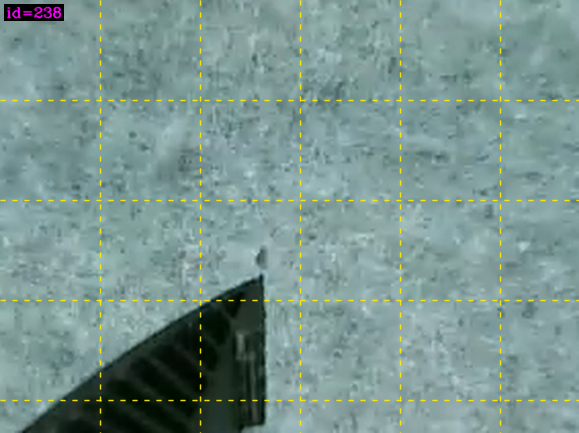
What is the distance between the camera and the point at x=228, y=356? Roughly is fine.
12 cm.
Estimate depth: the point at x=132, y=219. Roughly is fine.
17 cm.
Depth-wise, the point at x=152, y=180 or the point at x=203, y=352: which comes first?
The point at x=203, y=352.
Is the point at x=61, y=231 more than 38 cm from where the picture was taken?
No.
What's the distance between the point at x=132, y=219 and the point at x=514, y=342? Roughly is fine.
7 cm.
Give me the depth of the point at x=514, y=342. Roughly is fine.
17 cm.
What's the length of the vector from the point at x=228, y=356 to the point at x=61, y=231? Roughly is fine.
6 cm.
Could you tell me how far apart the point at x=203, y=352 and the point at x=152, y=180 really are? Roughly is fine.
6 cm.
